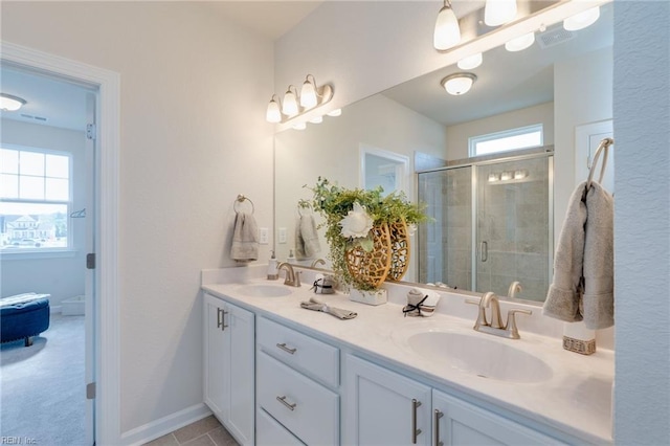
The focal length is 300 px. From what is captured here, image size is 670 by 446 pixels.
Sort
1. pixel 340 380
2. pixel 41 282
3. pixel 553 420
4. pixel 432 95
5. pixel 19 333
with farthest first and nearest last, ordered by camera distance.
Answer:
pixel 41 282 → pixel 19 333 → pixel 432 95 → pixel 340 380 → pixel 553 420

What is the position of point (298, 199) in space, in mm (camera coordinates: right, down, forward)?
(-261, -170, 2197)

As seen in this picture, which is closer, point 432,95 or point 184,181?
point 432,95

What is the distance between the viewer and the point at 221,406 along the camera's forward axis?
1739 millimetres

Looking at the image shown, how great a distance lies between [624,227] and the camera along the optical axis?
536 millimetres

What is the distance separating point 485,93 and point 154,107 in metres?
1.77

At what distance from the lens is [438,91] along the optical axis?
142 centimetres

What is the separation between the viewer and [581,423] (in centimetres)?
59

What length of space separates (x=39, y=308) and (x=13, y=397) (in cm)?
125

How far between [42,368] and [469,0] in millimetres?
3929

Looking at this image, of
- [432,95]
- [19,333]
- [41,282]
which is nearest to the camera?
[432,95]

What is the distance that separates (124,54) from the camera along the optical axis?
1.67 metres

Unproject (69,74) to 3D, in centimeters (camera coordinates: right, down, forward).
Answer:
(-132, -74, 151)

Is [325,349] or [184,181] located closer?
[325,349]

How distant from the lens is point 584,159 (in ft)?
3.41

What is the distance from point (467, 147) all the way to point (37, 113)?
5001 millimetres

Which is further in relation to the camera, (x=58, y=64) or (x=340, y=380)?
(x=58, y=64)

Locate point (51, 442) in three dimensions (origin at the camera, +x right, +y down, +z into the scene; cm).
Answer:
(-159, 123, 171)

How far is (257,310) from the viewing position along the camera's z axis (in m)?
1.45

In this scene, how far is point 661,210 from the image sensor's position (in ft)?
1.62

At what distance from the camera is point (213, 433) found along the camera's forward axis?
70.4 inches

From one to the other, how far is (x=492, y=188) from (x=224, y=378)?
1.69 meters

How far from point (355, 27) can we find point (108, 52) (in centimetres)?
135
